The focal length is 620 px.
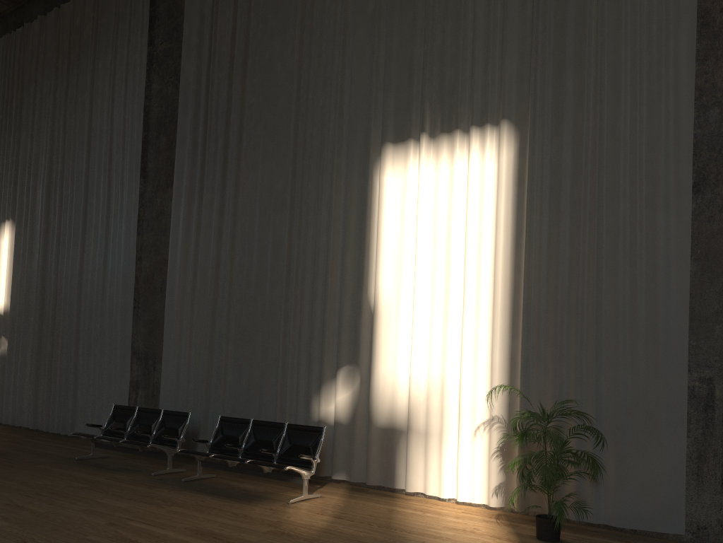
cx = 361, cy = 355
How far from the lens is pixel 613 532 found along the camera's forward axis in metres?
6.26

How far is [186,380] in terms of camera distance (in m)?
9.85

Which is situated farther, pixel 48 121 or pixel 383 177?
pixel 48 121

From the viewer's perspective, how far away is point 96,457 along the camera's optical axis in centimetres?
958

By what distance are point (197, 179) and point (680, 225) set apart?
23.4ft

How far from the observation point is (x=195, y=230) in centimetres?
989

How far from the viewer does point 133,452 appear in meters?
8.93

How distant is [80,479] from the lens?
25.4ft

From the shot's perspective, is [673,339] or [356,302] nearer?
[673,339]

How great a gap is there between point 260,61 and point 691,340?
23.6 ft

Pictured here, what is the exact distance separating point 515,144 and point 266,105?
13.2ft

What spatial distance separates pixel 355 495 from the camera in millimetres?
7572

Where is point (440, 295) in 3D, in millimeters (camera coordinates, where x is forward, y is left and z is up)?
(7455, -954, 724)

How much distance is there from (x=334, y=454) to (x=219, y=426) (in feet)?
5.24

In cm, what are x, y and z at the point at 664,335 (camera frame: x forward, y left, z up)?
(604, -295, 19)

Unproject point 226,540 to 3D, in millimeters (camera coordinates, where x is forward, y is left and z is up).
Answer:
(5321, 1160, -1584)

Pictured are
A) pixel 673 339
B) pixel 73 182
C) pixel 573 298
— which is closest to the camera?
pixel 673 339

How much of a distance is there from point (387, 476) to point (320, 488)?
35.6 inches

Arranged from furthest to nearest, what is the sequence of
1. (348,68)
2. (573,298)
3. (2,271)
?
(2,271) → (348,68) → (573,298)

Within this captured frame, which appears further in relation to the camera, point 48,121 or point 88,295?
point 48,121

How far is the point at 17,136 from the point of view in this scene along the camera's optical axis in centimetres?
1332

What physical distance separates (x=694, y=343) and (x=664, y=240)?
105 centimetres

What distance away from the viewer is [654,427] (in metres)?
6.06
